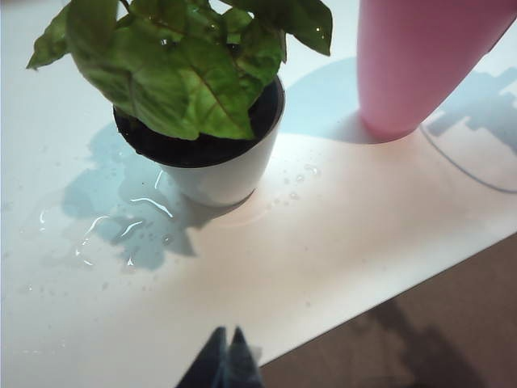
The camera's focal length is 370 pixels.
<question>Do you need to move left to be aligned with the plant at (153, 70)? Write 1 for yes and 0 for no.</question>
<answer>1</answer>
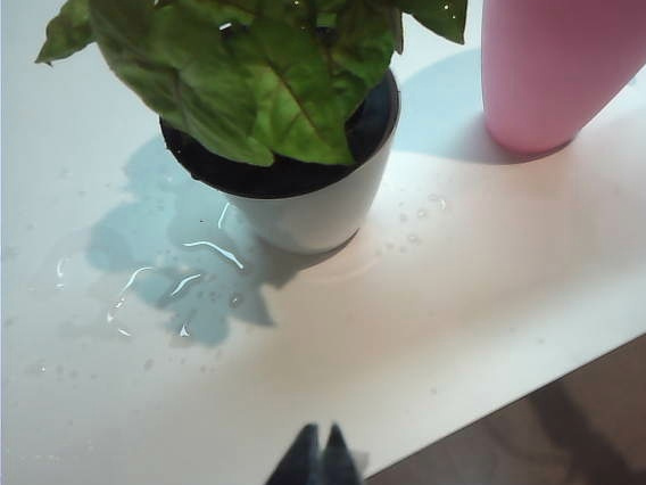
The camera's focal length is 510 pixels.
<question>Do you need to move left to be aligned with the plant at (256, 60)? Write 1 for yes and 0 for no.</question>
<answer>1</answer>
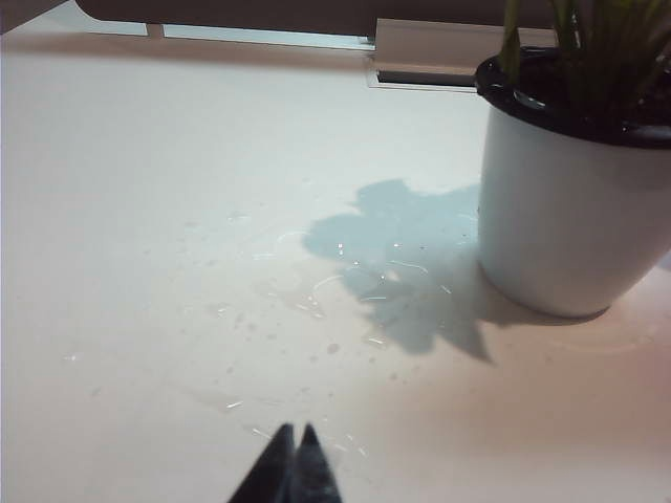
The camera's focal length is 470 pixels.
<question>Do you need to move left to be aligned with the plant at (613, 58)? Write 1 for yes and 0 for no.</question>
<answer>0</answer>
